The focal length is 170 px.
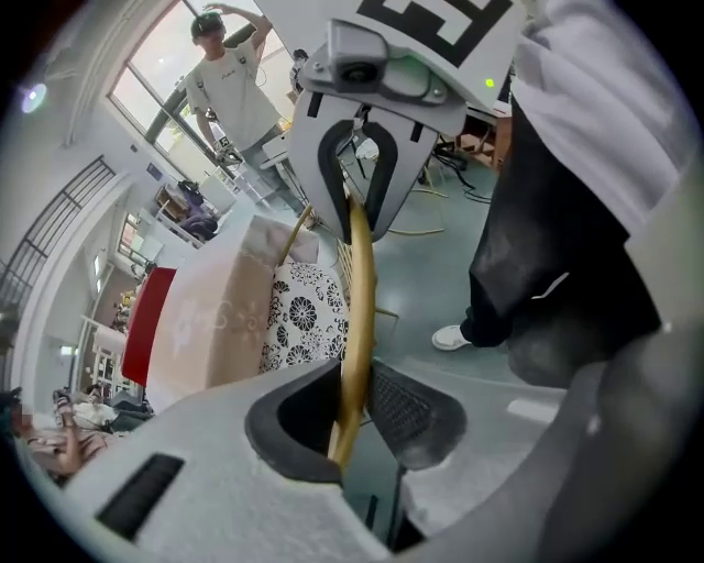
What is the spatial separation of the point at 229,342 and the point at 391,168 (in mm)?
372

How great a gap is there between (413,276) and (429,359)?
41.7cm

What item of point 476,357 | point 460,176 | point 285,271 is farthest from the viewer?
point 460,176

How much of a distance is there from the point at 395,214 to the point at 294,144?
8.7 centimetres

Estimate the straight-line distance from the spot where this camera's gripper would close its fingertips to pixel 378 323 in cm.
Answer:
72.7

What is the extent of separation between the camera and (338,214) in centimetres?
12.1

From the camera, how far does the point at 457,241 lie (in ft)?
2.76

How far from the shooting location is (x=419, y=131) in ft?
0.27

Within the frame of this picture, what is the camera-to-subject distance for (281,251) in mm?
479

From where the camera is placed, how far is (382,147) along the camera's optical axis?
10.2cm

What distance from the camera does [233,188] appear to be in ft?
9.73

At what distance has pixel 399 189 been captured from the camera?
10.8 centimetres

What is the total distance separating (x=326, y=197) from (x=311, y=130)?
1.80 inches

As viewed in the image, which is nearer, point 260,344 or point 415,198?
point 260,344

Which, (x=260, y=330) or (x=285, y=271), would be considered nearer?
(x=260, y=330)

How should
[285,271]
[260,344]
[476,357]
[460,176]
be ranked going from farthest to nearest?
[460,176], [476,357], [285,271], [260,344]

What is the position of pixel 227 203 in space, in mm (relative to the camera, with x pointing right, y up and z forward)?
(-2774, 1663, 2995)

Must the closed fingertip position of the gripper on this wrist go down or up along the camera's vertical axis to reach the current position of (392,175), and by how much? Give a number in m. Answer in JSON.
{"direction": "up", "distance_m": 0.125}

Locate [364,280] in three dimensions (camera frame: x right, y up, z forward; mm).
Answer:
(8, -1, 107)

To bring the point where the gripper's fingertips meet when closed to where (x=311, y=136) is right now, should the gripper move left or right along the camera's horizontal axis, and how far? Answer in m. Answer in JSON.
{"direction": "left", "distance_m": 0.033}

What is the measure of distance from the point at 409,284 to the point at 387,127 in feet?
2.67

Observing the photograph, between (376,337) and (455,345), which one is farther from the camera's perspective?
(376,337)

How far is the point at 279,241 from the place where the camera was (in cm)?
47.5

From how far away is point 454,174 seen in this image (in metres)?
1.06

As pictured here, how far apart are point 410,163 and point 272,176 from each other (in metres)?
1.33

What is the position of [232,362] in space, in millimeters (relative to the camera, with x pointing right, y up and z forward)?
(-231, -163, 261)

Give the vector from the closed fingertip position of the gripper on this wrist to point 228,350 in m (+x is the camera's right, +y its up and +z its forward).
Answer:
(-0.246, -0.084, 0.151)
